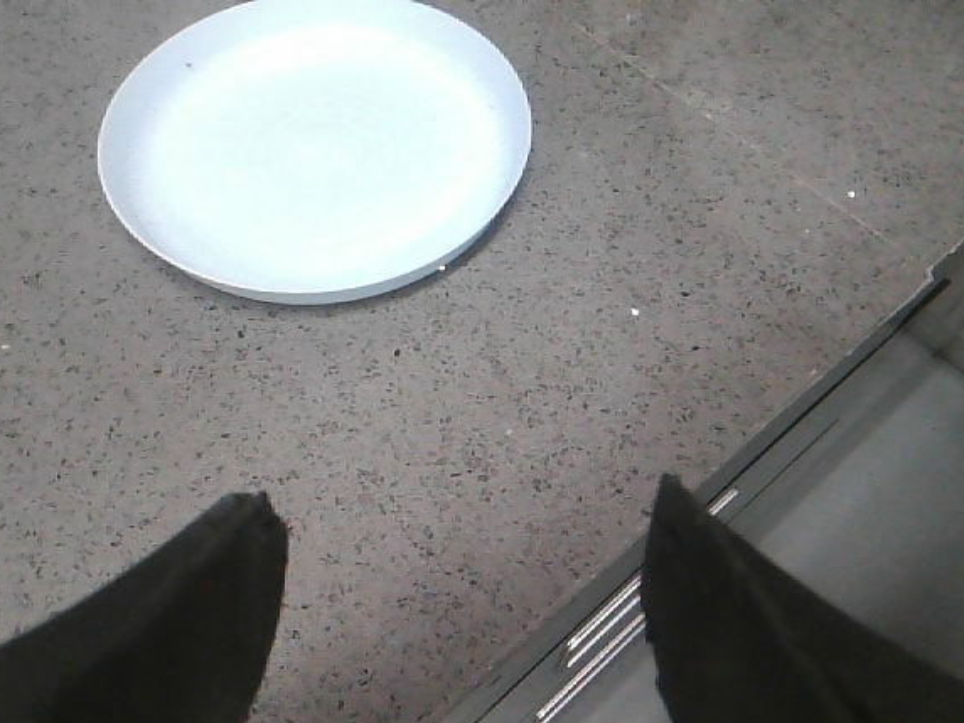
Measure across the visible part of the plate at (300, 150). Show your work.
Physical size ≈ 18.3 cm
Edges: (98, 151), (528, 151)
Size in pixels = 528 - 98 = 430 px
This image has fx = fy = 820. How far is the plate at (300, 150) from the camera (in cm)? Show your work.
Depth = focal length * physical size / size in pixels = 820 * 18.3 / 430 = 34.9 cm
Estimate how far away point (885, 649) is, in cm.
7.9
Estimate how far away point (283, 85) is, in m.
0.399
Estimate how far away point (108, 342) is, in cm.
32.2
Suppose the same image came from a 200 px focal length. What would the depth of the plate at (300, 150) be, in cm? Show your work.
Depth = focal length * physical size / size in pixels = 200 * 18.3 / 430 = 8.5 cm
